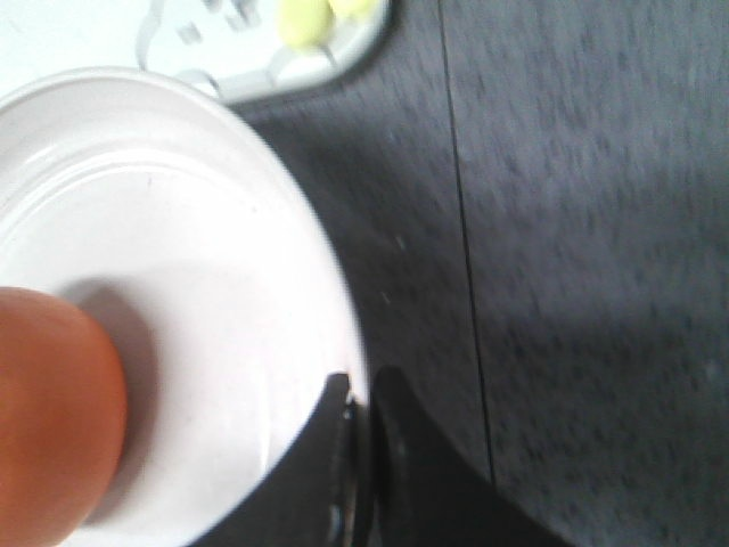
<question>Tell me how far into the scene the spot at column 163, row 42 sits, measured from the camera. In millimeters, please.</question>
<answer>About 275 mm from the camera.</answer>
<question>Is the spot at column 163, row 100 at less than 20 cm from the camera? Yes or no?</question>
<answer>Yes.</answer>
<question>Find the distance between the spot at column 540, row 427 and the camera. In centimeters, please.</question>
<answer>It's about 17.7 cm away.</answer>
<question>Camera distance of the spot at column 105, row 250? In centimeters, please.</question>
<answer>About 17.6 cm.</answer>
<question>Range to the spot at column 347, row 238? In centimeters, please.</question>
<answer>Estimated at 21.8 cm.</answer>
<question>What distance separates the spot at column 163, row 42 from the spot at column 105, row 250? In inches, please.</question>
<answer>Roughly 5.6 in in a straight line.</answer>
